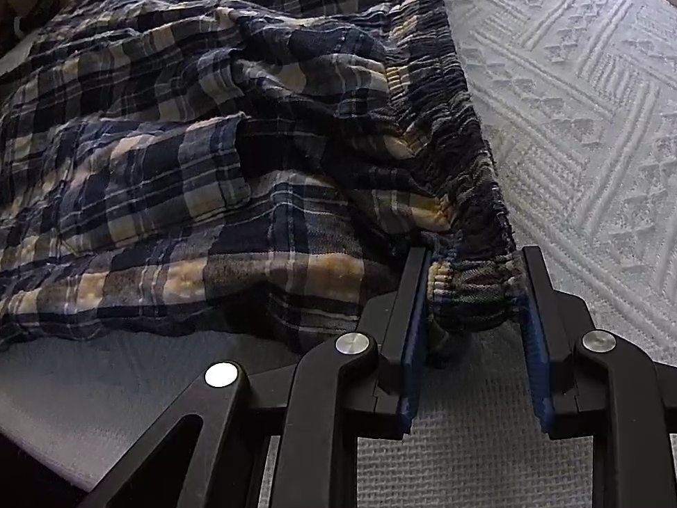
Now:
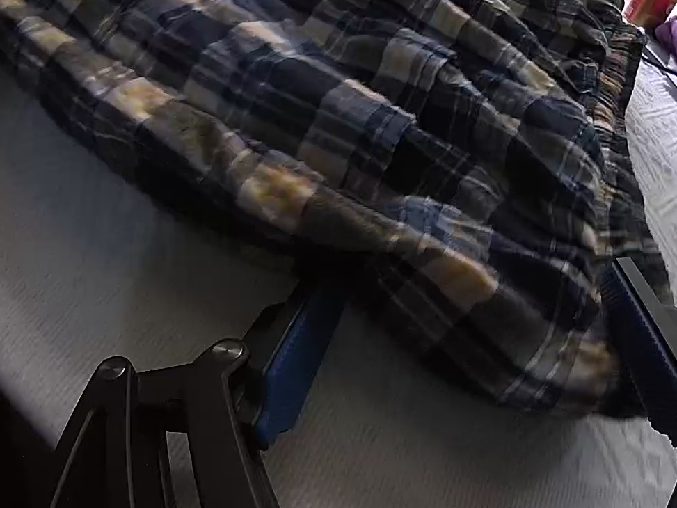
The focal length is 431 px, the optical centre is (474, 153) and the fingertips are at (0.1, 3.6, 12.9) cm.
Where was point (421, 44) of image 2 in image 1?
[211, 65]
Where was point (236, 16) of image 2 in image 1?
[107, 153]
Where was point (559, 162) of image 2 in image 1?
[338, 80]
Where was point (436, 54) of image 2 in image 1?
[224, 68]
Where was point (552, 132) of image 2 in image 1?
[317, 56]
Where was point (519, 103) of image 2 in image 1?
[283, 49]
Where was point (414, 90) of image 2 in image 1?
[239, 99]
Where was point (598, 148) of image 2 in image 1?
[371, 40]
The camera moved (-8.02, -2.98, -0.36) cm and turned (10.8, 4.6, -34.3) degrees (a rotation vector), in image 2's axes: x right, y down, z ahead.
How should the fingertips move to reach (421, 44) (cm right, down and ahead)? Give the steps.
Match in image 1: (211, 65)
Lens distortion: too large to triangulate
Depth by eye ≈ 17.6 cm
Right of the camera ≈ -2.2 cm
Down from the camera ≈ -4.6 cm
From the fingertips = (right, down, depth) - fingertips = (-2.2, -4.6, 17.6) - (0.1, 3.6, 12.9) = (-2.3, -8.2, 4.7) cm
Between the fingers? no
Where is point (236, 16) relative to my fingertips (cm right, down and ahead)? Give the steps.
Match in image 1: (107, 153)
Lens distortion: too large to triangulate
Depth by eye ≈ 13.7 cm
Right of the camera ≈ -8.9 cm
Down from the camera ≈ -5.1 cm
From the fingertips = (right, down, depth) - fingertips = (-8.9, -5.1, 13.7) - (0.1, 3.6, 12.9) = (-9.0, -8.7, 0.8) cm
Between the fingers? no
